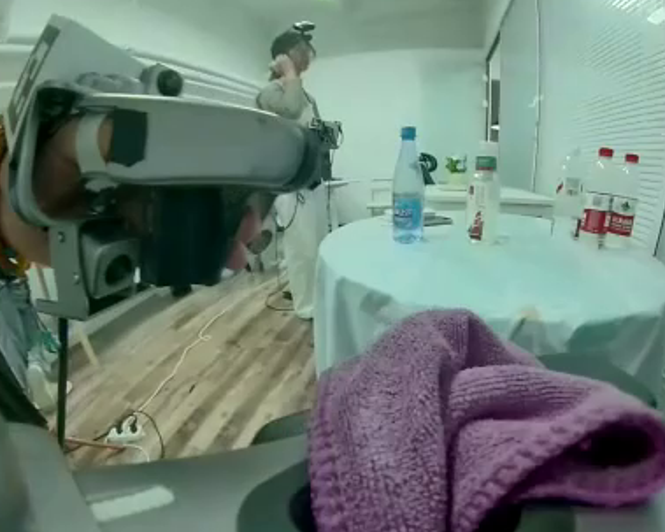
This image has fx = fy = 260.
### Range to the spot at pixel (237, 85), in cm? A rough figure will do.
~299 cm

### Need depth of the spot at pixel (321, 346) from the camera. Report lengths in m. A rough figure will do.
~0.49 m

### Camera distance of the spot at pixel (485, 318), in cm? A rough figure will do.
~24 cm

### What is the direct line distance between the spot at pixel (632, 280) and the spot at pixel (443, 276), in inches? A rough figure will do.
~13 in

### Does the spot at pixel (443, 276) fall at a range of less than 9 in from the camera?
no

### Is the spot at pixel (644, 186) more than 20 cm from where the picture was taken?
yes

